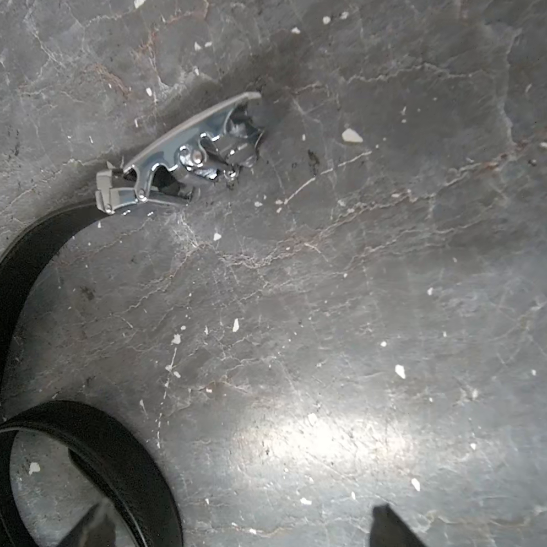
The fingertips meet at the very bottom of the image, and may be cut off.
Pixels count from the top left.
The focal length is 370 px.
In end-effector coordinates, the vertical delta from the gripper's pointing axis to the silver buckle is 73 mm up.
To be level with the silver buckle, the gripper must still advance 120 mm.
Along the tool axis, the black belt @ (109, 455) sits beyond the tool tip by 96 mm.
To center on the silver buckle, the arm must translate left.
The off-center distance of the black belt @ (109, 455) from the gripper centerline is 85 mm to the left.
